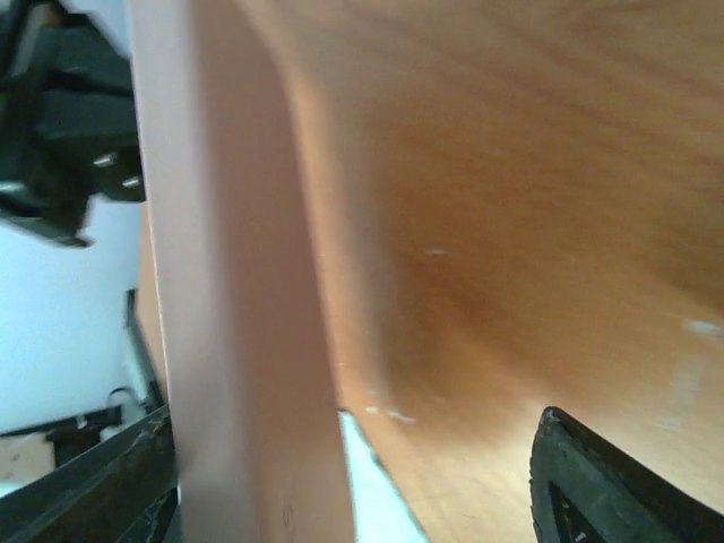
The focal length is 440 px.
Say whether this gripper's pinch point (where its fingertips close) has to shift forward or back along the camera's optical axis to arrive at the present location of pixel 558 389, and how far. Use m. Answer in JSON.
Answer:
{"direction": "forward", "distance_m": 0.043}

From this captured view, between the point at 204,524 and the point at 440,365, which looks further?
the point at 440,365

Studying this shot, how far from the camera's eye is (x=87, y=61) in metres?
0.17

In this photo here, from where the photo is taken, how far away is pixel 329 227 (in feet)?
0.78

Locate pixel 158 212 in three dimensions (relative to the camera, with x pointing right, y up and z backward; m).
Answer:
(-0.040, 0.011, -0.086)

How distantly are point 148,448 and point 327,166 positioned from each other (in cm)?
18.4

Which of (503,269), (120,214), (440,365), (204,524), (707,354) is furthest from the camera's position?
(120,214)

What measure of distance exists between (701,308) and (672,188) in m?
0.03

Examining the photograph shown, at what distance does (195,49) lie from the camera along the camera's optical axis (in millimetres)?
88

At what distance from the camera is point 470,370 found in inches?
6.59

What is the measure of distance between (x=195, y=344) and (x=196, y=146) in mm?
38

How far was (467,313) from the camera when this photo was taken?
16.6 centimetres

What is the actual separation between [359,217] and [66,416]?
90.3 centimetres

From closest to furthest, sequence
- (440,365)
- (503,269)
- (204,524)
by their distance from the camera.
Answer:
(204,524) → (503,269) → (440,365)

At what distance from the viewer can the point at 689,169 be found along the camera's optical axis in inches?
4.21

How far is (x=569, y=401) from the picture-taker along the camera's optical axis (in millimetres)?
136

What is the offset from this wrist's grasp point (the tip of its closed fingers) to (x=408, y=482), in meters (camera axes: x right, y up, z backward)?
(0.020, -0.064, -0.105)

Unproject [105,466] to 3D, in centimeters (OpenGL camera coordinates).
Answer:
(-3.8, -2.9, -6.5)

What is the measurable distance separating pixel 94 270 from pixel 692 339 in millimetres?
794

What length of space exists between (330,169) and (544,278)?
0.13m

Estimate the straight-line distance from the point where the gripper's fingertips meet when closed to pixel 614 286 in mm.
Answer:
79

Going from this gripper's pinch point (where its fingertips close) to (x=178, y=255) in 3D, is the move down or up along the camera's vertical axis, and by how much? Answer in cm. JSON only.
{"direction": "up", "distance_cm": 3.5}

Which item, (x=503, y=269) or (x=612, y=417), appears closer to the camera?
(x=612, y=417)

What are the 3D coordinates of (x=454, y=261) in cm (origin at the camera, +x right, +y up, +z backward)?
(3.5, 0.3, -17.0)

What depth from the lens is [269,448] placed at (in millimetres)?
87

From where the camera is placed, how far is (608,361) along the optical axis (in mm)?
126

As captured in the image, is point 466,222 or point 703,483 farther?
point 466,222
